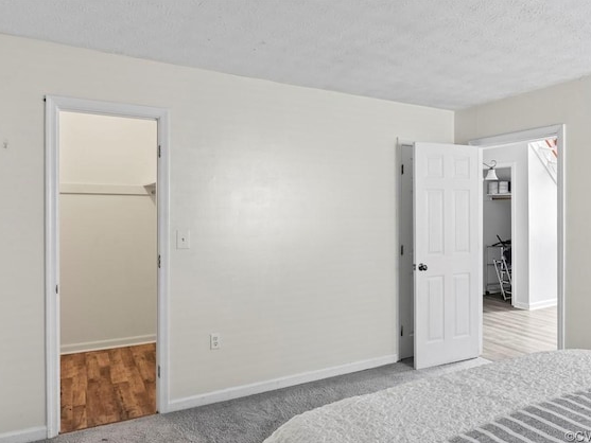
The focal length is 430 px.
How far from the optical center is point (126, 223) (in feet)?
14.4

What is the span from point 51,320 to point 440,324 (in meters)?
3.09

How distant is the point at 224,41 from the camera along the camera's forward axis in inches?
99.2

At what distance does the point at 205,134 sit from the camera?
3.03m

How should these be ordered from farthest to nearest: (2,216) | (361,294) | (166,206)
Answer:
(361,294) > (166,206) > (2,216)

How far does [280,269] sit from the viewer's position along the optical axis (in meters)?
3.33

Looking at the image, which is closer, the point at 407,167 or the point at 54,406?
the point at 54,406

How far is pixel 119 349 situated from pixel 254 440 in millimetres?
2360

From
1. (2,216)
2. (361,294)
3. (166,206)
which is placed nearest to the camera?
(2,216)

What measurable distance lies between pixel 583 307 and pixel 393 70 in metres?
2.22

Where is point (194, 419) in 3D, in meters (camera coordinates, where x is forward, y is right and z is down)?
(2.81, -0.67, 1.31)

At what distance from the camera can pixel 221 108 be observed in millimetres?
3082

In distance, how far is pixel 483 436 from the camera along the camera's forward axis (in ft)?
4.00

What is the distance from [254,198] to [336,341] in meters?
1.41

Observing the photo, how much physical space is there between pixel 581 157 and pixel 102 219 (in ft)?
13.9

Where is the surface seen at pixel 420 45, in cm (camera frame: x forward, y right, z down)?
(256, 75, -106)

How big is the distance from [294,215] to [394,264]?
3.70 feet

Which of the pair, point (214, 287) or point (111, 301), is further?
point (111, 301)

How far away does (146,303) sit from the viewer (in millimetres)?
4506

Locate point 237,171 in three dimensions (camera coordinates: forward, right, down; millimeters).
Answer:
(3154, -433, -373)

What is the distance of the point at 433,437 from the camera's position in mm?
1228

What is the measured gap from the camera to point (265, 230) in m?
3.27

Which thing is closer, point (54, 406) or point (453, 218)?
point (54, 406)
